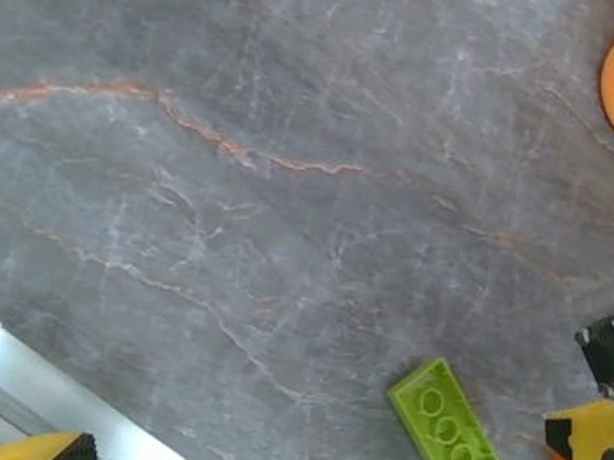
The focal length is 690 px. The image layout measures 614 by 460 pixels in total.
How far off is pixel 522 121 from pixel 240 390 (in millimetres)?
220

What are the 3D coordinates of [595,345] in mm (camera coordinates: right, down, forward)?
(96, 38, 225)

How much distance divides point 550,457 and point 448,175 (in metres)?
0.163

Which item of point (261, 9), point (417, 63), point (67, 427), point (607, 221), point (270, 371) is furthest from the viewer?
point (607, 221)

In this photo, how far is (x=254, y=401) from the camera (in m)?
0.315

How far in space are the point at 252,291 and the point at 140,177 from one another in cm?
7.2

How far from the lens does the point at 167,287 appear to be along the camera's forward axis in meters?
0.307

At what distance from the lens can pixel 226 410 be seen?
31.0cm

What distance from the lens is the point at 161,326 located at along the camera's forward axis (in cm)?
30.5

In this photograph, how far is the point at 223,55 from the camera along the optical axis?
33.1 centimetres

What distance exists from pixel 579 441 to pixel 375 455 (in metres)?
0.096

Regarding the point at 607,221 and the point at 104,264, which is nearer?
the point at 104,264

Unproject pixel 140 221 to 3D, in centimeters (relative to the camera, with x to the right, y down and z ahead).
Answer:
(-7.3, -0.4, 30.7)

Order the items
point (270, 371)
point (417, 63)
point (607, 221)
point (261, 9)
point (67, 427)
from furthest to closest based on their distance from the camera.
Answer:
point (607, 221), point (417, 63), point (261, 9), point (270, 371), point (67, 427)

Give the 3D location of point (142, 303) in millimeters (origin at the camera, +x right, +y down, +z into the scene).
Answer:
(-71, 32, 303)

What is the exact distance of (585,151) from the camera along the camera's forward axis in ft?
1.333

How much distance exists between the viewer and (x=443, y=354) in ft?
1.159

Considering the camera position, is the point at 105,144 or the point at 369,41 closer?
the point at 105,144

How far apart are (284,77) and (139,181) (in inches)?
3.49

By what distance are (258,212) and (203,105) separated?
56 mm

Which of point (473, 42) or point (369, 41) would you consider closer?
point (369, 41)

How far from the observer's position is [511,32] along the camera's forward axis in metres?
0.397

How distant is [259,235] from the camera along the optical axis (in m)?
0.326
